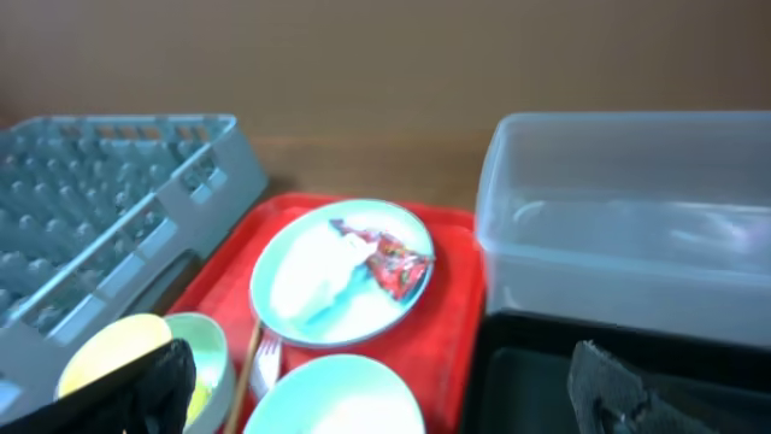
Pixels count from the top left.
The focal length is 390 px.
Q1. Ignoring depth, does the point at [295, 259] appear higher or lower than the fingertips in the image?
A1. The point at [295, 259] is higher in the image.

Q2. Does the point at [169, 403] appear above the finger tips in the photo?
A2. No.

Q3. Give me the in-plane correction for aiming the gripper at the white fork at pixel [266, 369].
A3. 9.9 centimetres to the left and 18.6 centimetres down.

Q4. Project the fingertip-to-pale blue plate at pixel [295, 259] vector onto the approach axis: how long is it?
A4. 29.5 centimetres along the approach axis.

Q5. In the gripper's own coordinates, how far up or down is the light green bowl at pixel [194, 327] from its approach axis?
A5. Shift 16.0 centimetres down.

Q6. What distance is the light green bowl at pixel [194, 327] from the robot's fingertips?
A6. 30.3 centimetres from the fingertips.

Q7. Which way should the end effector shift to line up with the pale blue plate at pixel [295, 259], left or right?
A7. From what I can see, left.

